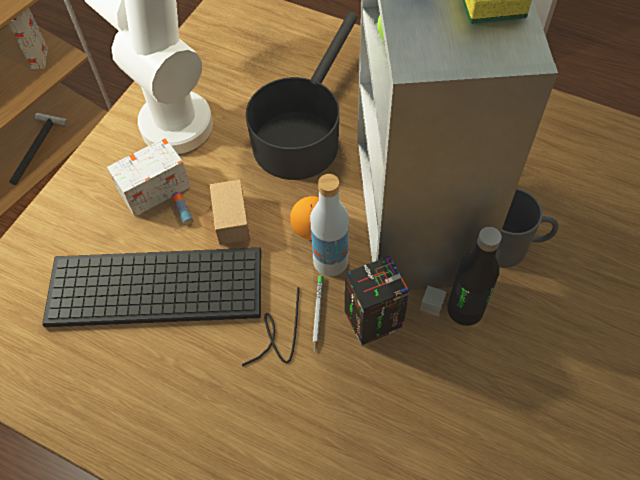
Which is the far one, the keyboard seen at (154, 287) or the bottle seen at (475, 279)?
keyboard
What's the depth to the box seen at (375, 300) (centimeters)? Leave out the unit.
104.5
Using depth, how far is the box seen at (375, 300) from the keyboard seen at (154, 287) (centimeters)? Leave out the unit.
39.0
Give me the range from the camera to the pot seen at (298, 119). I need it in centimeters. Leave out the unit.
139.8
How far off is the spot at pixel (553, 442) from whoever took this picture (centimeters)? Leave out the unit.
106.6
